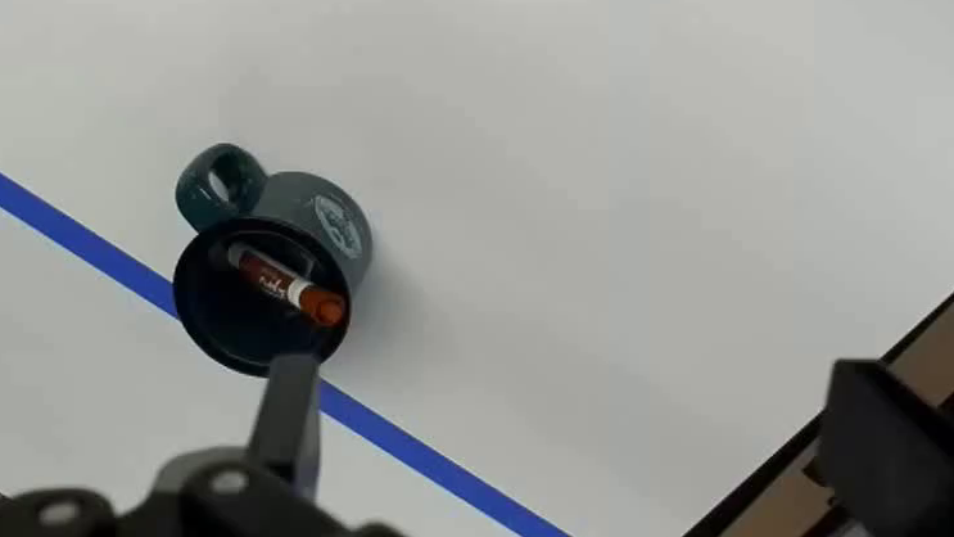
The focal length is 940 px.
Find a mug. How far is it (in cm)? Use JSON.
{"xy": [283, 221], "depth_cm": 52.0}
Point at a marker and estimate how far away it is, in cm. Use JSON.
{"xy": [322, 305], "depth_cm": 51.9}
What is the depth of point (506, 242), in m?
0.599
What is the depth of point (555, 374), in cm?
63.5
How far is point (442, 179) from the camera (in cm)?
58.7
